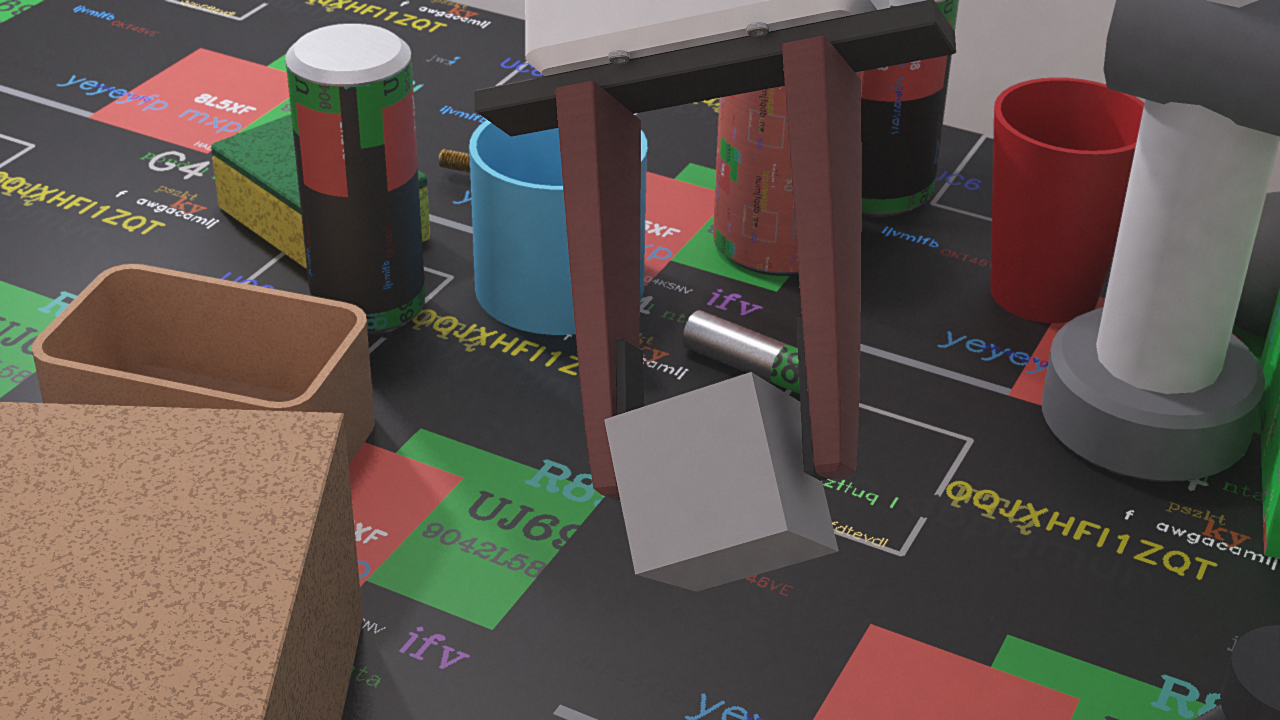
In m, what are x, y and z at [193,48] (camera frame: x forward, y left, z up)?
(1.078, 0.261, 0.182)

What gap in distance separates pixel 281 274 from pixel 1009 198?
34.4 cm

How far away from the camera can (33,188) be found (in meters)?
0.945

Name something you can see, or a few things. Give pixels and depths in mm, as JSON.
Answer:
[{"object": "cube", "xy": [718, 485], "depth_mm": 388}, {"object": "cup", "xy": [1058, 193], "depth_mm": 815}]

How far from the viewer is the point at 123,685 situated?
53.0cm

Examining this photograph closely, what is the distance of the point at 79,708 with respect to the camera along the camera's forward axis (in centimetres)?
52.2

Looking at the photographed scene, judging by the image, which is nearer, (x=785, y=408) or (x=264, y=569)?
(x=785, y=408)

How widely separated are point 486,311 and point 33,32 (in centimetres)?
40.4

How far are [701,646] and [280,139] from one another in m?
0.374

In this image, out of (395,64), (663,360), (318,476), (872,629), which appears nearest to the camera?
(318,476)

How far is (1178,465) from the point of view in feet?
2.494

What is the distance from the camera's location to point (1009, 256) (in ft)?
2.796

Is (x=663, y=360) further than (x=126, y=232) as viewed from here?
No

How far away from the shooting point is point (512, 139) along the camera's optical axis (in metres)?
0.868

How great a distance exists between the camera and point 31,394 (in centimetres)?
80.4

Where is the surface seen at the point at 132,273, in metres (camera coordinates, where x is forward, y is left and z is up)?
(0.790, 0.217, 0.037)

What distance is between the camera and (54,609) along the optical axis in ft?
1.820

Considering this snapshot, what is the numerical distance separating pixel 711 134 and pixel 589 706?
42.8cm
